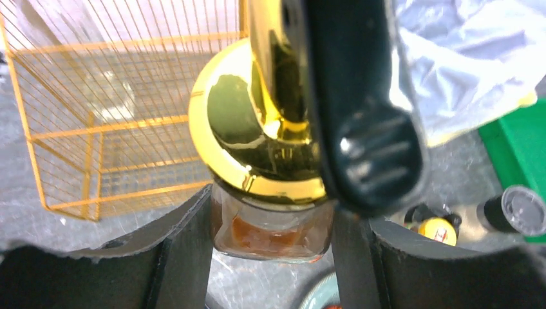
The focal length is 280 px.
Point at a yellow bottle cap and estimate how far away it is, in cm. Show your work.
Position in the image: (436, 230)
Edge pixels: (421, 223), (455, 234)
Apparent size = sqrt((455 - 421)**2 + (234 - 223)**2) = 36 px
Actual size ~ 3.3 cm
Distance from the camera = focal length * actual size / apparent size = 280 * 3.3 / 36 = 25.7 cm
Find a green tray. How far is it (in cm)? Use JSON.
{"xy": [526, 134], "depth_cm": 55.3}
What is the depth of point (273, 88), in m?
0.088
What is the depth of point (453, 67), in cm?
23.7
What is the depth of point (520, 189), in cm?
35.9
